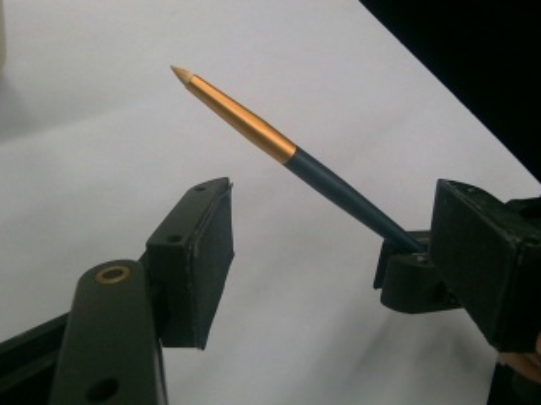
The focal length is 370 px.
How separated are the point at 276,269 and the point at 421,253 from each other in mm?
90

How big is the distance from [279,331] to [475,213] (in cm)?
13.1

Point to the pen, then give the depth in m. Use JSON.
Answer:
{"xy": [276, 144], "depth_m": 0.107}

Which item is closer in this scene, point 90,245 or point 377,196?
point 90,245

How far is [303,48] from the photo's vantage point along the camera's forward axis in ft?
1.097

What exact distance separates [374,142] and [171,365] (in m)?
0.233

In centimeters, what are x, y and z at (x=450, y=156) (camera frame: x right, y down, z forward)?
(18.0, -4.7, 35.5)

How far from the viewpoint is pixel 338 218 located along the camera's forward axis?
0.811 feet

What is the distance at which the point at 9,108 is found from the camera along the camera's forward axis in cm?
18.6

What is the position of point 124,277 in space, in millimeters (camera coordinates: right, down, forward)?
(-27, 14, 70)

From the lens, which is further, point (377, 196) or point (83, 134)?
point (377, 196)

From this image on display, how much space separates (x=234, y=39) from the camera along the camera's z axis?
0.295m

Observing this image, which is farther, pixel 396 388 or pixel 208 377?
pixel 396 388

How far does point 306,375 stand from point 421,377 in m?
0.079

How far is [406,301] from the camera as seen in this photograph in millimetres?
132

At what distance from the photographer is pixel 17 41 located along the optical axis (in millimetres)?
208

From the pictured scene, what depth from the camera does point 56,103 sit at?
199 mm

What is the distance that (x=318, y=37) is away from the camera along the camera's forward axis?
0.357 m
